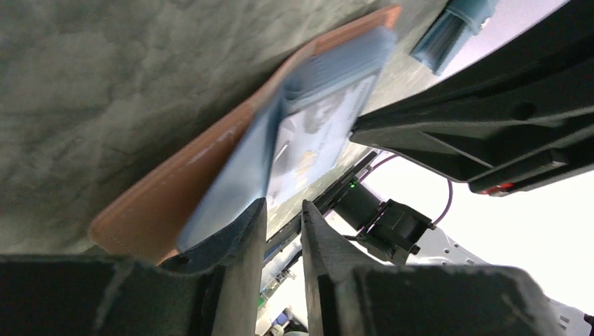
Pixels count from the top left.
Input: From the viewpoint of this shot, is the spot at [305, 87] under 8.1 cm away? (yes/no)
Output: No
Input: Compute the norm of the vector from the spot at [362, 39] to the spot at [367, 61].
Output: Approximately 1.4 cm
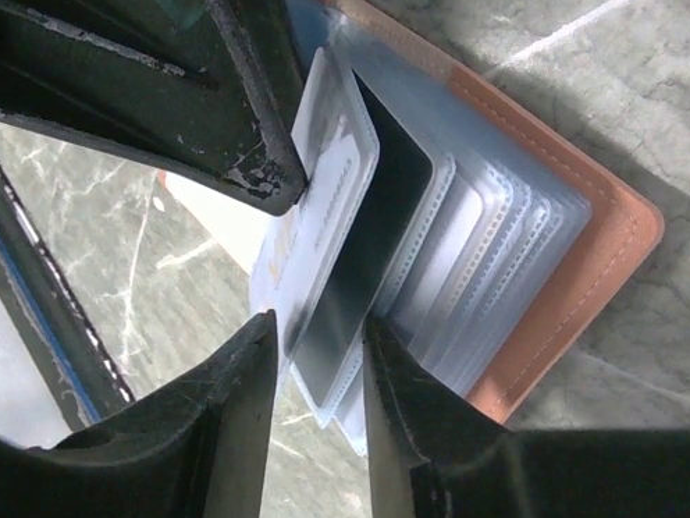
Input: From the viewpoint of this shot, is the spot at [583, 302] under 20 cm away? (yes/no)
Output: Yes
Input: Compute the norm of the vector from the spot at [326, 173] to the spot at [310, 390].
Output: Approximately 5.9 cm
